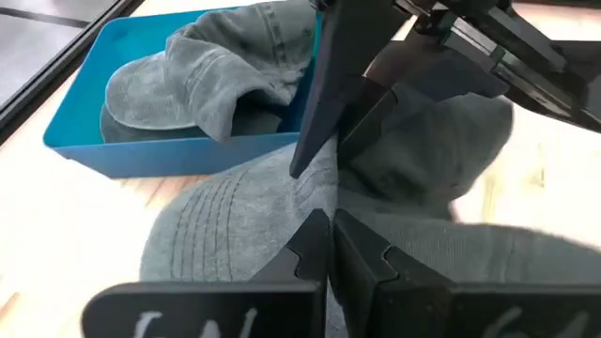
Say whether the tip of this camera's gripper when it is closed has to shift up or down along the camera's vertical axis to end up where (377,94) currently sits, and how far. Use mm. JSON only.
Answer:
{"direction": "up", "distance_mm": 53}

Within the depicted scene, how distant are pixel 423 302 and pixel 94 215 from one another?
35.9cm

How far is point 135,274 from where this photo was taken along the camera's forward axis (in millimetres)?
278

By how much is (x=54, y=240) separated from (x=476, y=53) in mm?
384

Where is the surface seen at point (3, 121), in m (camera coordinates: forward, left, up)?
(0.376, 0.374, 0.063)

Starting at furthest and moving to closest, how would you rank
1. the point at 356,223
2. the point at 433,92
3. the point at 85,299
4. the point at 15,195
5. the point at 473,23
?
the point at 15,195 > the point at 85,299 > the point at 433,92 > the point at 473,23 > the point at 356,223

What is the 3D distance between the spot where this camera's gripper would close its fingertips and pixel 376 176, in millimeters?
68

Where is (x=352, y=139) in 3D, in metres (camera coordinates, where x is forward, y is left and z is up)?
(0.149, -0.024, 0.016)

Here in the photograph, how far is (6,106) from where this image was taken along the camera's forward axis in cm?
38.7

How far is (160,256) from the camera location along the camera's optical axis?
0.455 ft

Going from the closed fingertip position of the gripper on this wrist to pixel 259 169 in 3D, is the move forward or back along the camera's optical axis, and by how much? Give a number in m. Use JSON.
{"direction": "forward", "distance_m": 0.042}

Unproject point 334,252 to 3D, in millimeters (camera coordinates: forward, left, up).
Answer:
(92, -10, -24)

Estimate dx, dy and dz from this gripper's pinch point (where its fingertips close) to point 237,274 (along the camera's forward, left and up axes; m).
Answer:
(0.014, 0.037, -0.023)

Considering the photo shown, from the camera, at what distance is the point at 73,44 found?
0.452 m

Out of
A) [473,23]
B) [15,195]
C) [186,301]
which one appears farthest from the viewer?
[15,195]

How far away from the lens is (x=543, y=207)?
0.930 feet

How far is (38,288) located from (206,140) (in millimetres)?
212

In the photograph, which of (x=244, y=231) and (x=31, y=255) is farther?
(x=31, y=255)

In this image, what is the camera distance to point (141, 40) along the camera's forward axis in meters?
0.364

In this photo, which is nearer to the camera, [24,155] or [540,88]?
[540,88]

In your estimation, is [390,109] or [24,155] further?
[24,155]

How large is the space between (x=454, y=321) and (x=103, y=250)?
0.337 meters

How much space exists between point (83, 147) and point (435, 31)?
0.964ft

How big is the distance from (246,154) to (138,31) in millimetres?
225

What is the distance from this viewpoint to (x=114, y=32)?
0.357 meters

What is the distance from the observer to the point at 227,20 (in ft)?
0.954

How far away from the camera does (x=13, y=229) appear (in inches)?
12.24
